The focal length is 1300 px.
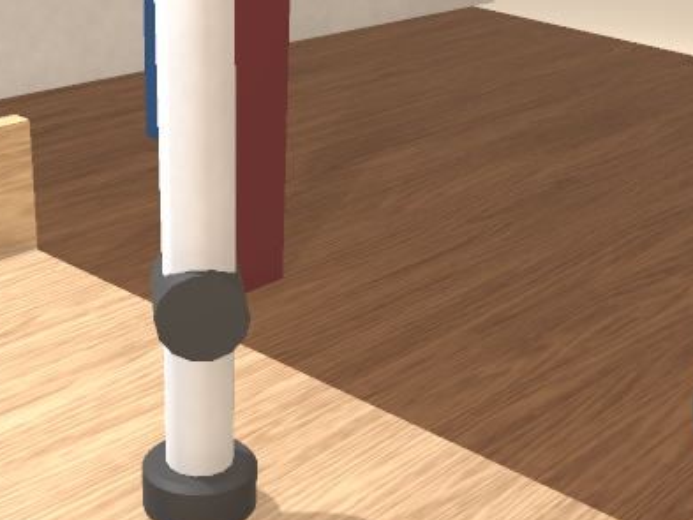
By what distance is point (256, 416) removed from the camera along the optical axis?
91.0 cm

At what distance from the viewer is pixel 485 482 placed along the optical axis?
0.84 metres

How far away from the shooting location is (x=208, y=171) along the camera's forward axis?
0.70m

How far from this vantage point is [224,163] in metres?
0.70

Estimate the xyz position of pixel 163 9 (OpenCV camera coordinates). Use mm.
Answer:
(-93, -127, 670)

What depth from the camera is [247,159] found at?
2783mm

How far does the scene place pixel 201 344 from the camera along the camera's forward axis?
2.393 ft

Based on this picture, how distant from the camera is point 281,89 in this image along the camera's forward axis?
279.8 cm

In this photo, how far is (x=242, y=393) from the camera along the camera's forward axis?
939 millimetres

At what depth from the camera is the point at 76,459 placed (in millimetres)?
849

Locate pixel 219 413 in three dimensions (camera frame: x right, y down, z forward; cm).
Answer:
(-7.5, 9.0, 76.2)
